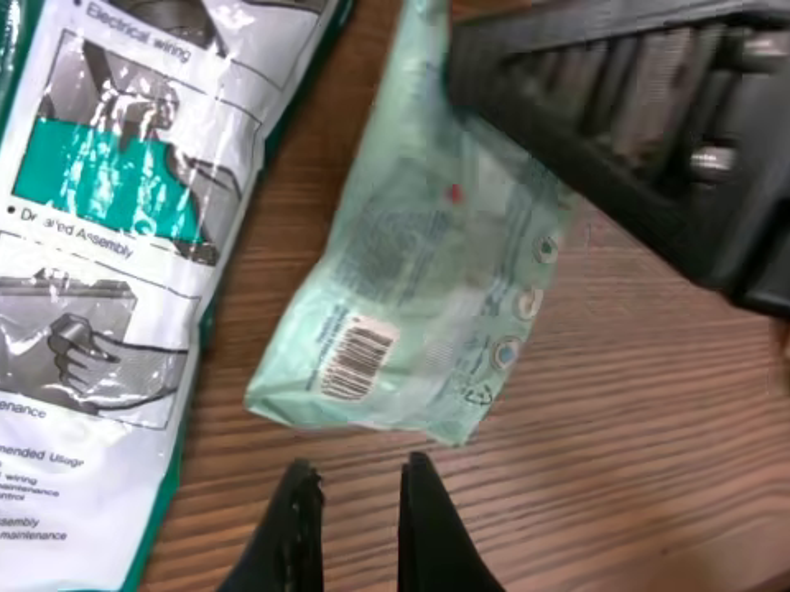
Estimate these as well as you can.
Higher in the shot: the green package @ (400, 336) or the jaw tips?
The green package @ (400, 336)

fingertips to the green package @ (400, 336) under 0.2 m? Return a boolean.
True

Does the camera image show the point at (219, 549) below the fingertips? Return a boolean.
True

